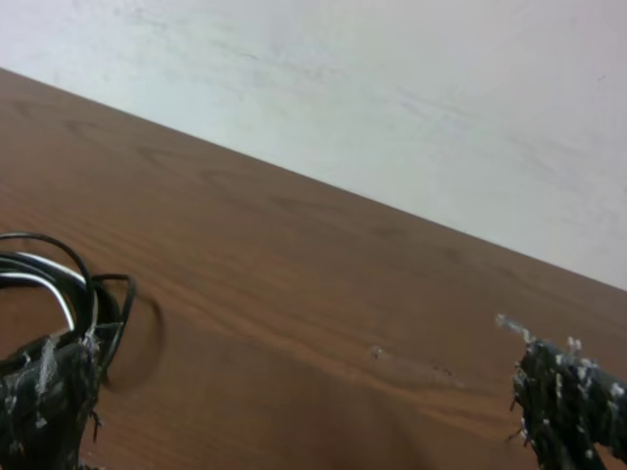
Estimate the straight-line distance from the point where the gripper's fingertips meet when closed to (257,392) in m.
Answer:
0.210

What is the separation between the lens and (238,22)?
556 mm

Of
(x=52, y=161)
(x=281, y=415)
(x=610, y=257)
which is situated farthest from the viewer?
(x=610, y=257)

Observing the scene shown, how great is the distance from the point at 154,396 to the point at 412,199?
448 mm

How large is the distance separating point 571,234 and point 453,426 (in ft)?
1.277

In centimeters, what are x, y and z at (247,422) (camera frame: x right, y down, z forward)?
(-4.2, 11.9, 26.7)

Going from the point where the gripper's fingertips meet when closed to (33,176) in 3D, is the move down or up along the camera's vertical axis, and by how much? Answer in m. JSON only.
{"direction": "up", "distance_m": 0.095}

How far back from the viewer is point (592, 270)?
23.48 inches

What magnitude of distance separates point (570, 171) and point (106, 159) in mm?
577

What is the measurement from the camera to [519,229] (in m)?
0.594

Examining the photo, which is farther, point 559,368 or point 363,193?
point 363,193

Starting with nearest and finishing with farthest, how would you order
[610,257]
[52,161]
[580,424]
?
[580,424] → [52,161] → [610,257]

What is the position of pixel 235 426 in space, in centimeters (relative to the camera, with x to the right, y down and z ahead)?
(-4.9, 11.9, 26.2)

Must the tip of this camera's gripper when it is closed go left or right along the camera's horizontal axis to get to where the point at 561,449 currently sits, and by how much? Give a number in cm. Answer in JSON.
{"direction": "right", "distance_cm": 4.9}

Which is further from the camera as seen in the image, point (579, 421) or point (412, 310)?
point (412, 310)

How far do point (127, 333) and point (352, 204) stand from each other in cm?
36.0

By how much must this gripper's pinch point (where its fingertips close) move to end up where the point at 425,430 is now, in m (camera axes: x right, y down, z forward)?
(0.083, 0.104, 0.209)

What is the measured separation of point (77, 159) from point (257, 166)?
231 mm

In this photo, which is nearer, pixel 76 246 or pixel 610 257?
pixel 76 246

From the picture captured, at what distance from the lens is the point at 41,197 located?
400mm

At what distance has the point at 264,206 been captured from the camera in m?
0.512

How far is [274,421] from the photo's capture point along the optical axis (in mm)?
274

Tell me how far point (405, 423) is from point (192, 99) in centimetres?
52.1

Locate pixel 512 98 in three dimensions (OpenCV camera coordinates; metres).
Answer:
(0.244, -0.168, 0.525)

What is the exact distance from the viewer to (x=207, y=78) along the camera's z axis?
0.600 metres

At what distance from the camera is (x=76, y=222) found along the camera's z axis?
1.258ft

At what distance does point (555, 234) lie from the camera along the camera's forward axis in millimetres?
585
